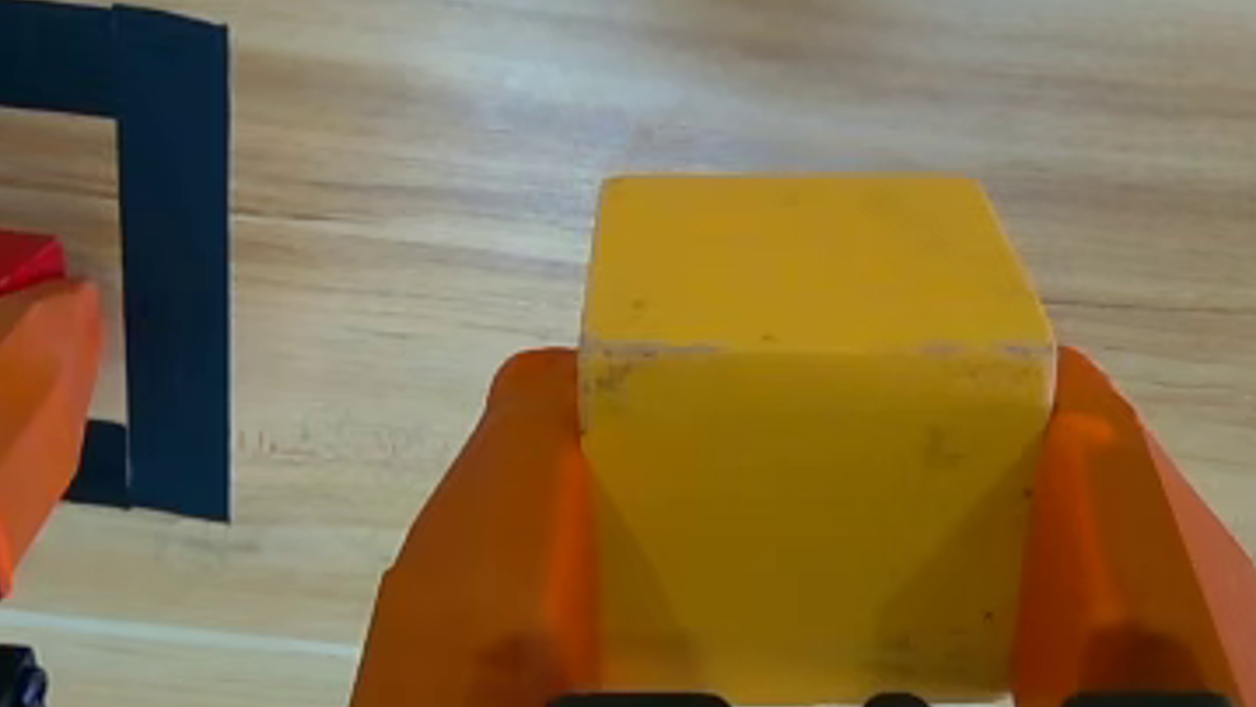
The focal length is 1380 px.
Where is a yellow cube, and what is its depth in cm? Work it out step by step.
Location: (816, 358)
Edge pixels: (586, 439), (1040, 439)
Apparent span = 1040 - 586 = 454 px
Actual span ~ 4.1 cm
Distance from the camera = focal length * actual span / apparent span = 1380 * 4.1 / 454 = 12.5 cm
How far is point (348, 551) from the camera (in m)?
0.282
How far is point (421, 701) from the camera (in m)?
0.095
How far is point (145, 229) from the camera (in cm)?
25.3
